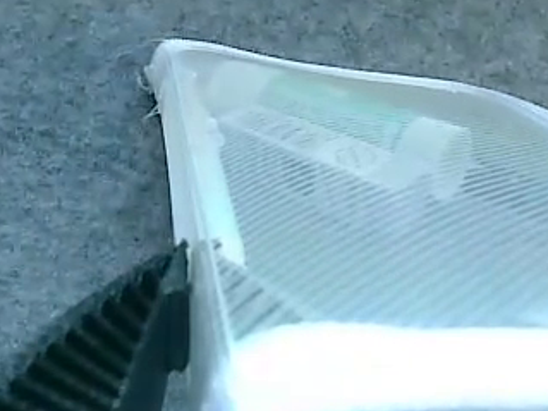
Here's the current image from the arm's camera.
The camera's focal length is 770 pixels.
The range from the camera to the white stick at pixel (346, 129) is 25.9cm.
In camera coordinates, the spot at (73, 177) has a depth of 26.3cm.
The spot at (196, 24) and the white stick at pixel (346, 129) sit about 7.2cm from each other.
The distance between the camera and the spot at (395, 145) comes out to 26.1cm.
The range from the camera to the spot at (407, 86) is 28.8cm.
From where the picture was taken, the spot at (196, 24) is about 28.4cm away.
